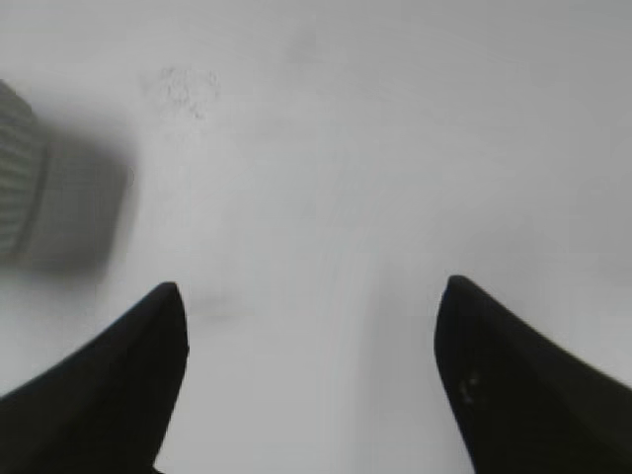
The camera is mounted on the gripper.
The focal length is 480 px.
What's the distance to point 89,403 from the camera position?
7.1 cm
Of the basket at pixel 19,178 and point 225,28, is the latter farther from the camera? Answer yes or no.
yes
Tell me how far into the scene point 219,375 sits, measured from the camera.
38.3 cm
Checking: how far is point 613,173 from my camera right now?
39.4 cm
I need the actual distance from point 225,28 to the basket at pixel 19,178, not the on-screen one.
19.4 cm
is point 576,19 nearer to camera compared to point 84,365
Answer yes or no.
no
